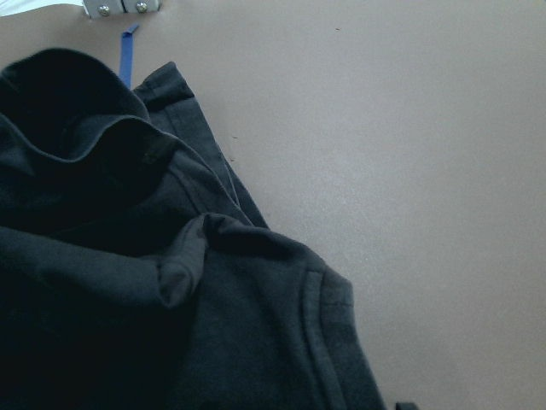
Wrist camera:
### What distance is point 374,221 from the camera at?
approx. 23.9 centimetres

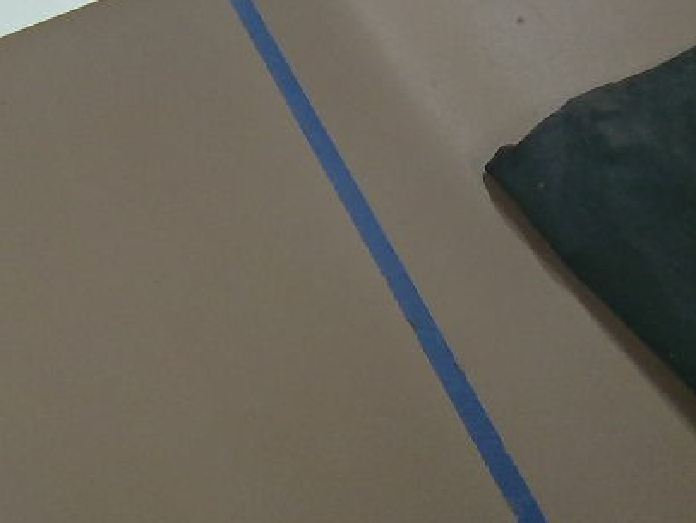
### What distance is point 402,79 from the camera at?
approx. 38.9 centimetres

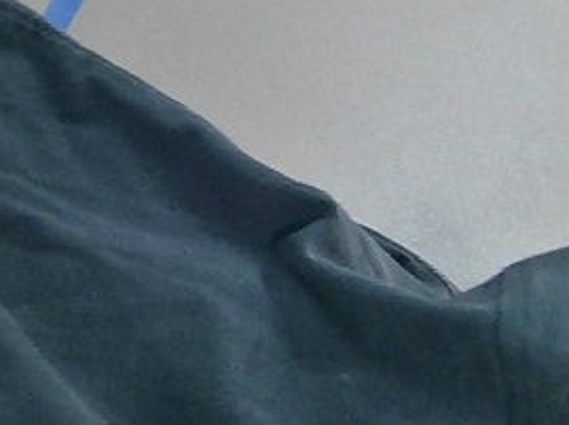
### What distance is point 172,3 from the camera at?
approx. 34.8 centimetres

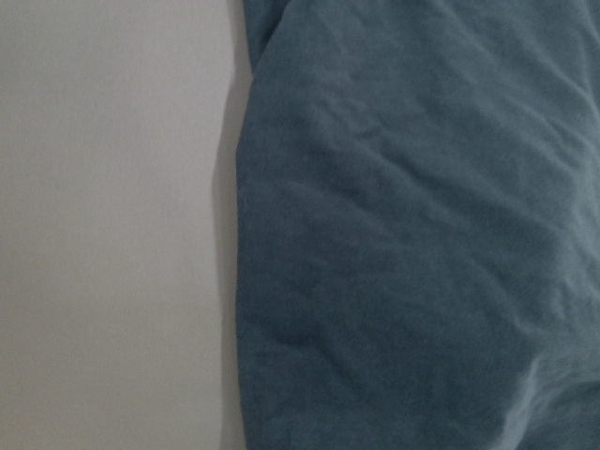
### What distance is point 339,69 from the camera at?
approx. 21.9 centimetres

